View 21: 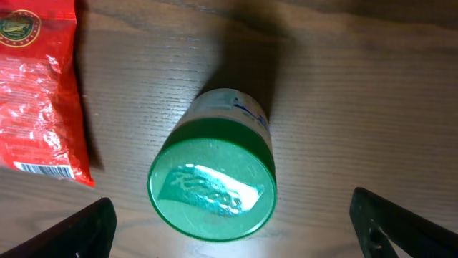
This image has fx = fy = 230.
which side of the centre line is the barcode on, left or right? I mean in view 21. Left.
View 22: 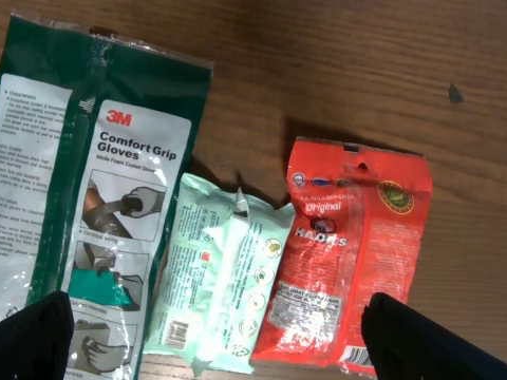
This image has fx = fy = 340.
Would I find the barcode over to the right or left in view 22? Left.
